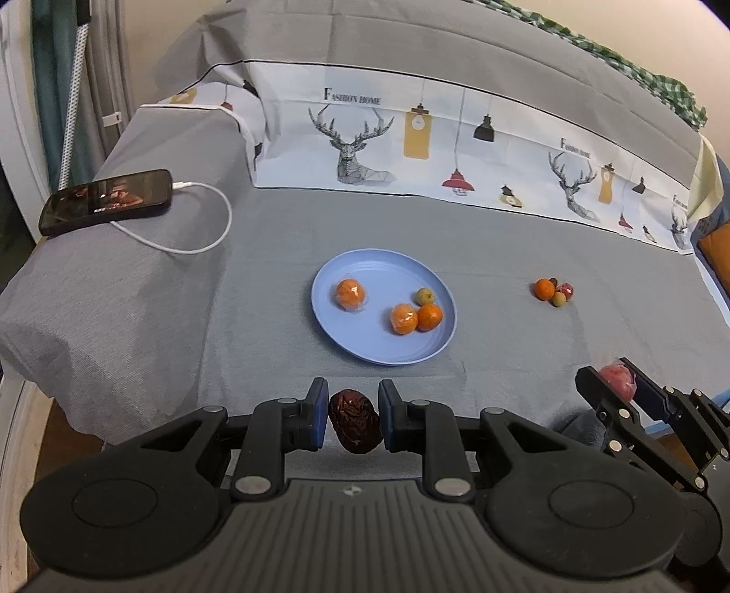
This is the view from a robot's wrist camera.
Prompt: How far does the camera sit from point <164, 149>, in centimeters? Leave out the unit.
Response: 36.6

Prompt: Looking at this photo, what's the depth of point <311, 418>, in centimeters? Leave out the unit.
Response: 10.1

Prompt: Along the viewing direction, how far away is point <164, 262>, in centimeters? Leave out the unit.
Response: 29.4

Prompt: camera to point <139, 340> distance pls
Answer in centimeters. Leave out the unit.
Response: 24.3

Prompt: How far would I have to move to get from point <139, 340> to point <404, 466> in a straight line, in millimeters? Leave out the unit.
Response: 291

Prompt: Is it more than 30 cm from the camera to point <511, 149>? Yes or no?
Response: Yes.

